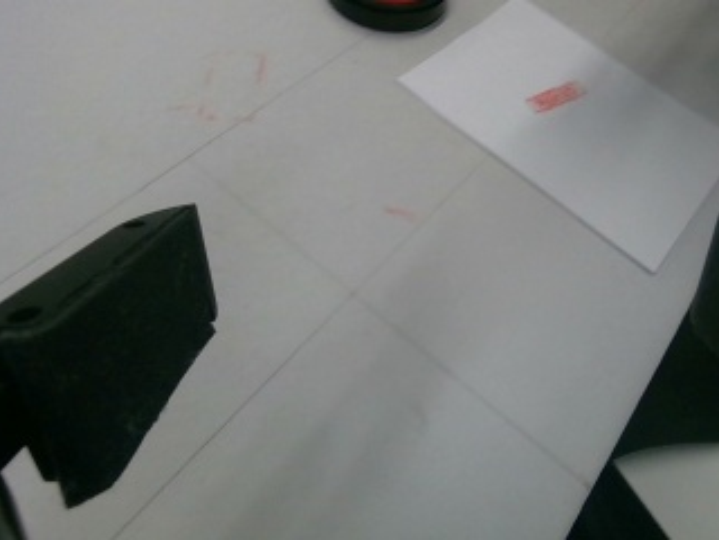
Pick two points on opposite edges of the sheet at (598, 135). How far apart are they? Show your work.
Physical span ≈ 14.8 cm
Opposite edges: (464, 34), (695, 208)
Span in pixels = sqrt((695 - 464)^2 + (208 - 34)^2) = 289 px
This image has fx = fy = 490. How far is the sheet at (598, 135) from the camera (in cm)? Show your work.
Distance = focal length * physical span / span in pixels = 490 * 14.8 / 289 = 25.1 cm
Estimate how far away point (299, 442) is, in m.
0.158
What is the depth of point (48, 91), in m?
0.206
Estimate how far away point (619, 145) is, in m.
0.241
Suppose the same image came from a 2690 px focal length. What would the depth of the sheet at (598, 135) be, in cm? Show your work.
Distance = focal length * physical span / span in pixels = 2690 * 14.8 / 289 = 137.8 cm
